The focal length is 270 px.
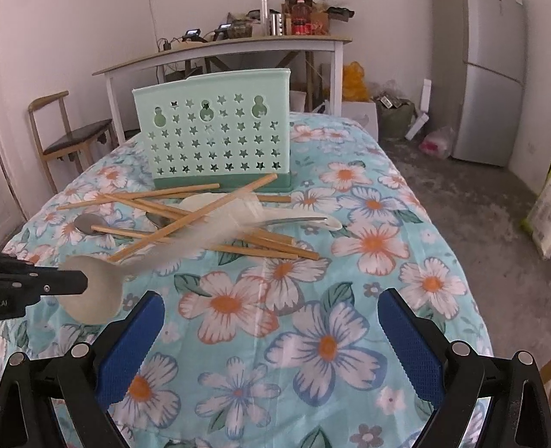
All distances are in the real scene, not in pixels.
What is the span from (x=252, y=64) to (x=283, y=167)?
1.962 metres

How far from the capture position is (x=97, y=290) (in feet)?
0.528

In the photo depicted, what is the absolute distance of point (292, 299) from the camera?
0.186 metres

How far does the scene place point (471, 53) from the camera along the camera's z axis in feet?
3.615

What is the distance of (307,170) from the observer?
0.344 m

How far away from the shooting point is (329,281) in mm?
196

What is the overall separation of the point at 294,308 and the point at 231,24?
1432mm

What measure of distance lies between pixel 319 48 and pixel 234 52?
0.332 meters

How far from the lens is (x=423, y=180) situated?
1365mm

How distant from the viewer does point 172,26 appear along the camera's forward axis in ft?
5.955

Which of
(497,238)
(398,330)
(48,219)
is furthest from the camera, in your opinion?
(497,238)

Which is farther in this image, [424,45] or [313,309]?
[424,45]

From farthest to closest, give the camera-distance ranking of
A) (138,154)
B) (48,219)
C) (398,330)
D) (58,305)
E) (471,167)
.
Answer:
1. (471,167)
2. (138,154)
3. (48,219)
4. (58,305)
5. (398,330)

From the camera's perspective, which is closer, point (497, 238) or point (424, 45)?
point (497, 238)

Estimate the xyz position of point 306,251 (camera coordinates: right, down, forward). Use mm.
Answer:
(27, 23, 222)

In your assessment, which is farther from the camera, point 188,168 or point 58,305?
point 188,168

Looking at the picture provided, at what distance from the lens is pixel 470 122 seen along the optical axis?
4.516ft

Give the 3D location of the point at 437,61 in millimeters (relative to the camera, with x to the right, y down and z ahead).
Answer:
(1290, -1279, 1508)

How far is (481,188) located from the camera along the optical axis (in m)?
1.291

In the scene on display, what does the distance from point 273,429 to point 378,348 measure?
8.2cm

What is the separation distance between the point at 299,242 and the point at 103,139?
1.619 m

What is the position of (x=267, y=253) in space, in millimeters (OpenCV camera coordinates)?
(-7, 25, 225)

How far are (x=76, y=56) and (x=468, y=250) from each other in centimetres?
253.4
